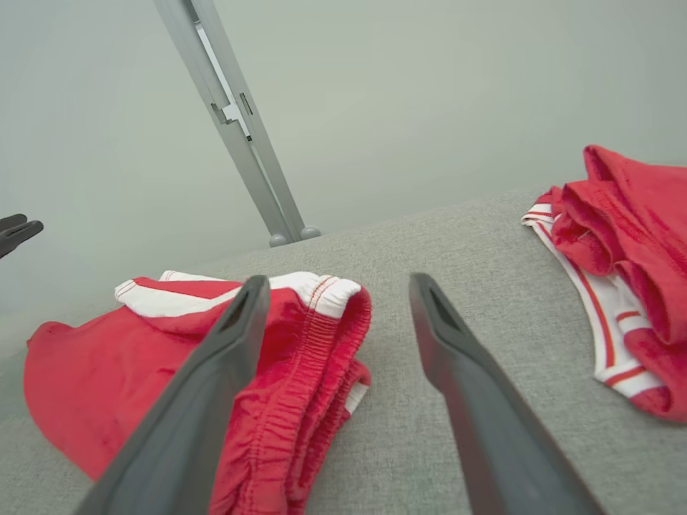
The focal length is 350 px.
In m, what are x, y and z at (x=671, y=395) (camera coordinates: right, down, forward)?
(0.130, 0.055, 0.141)

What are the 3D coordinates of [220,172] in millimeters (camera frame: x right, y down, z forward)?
(-228, -157, 647)

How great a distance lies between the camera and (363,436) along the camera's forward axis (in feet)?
0.585

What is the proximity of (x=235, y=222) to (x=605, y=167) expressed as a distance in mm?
608

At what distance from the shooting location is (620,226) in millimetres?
202

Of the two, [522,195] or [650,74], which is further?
[650,74]

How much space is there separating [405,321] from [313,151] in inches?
17.66

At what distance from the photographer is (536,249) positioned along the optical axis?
260 mm

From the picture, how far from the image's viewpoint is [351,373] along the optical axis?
0.606 feet

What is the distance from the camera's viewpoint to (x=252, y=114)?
58.3 centimetres

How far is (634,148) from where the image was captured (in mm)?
571

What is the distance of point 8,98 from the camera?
58.9cm

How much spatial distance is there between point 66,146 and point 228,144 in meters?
0.325

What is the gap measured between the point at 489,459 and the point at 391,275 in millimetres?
219

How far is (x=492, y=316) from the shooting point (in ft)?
0.717

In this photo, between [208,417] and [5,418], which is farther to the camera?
[5,418]

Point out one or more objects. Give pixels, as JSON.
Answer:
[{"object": "garment", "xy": [105, 371]}]

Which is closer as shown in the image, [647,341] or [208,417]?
[208,417]
